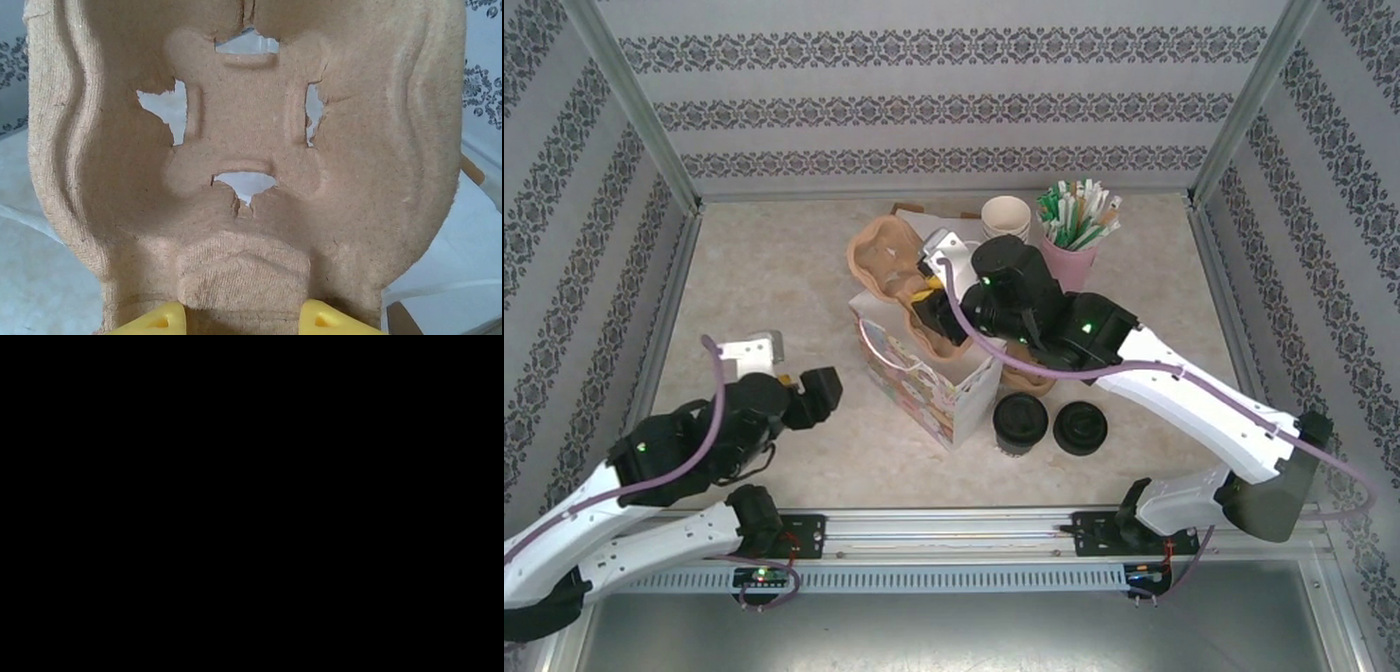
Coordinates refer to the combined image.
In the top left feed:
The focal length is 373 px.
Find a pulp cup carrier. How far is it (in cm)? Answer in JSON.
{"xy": [241, 95], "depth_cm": 12.9}
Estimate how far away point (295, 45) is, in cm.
12.5
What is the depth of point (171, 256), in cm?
9.3
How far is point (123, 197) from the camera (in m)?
0.10
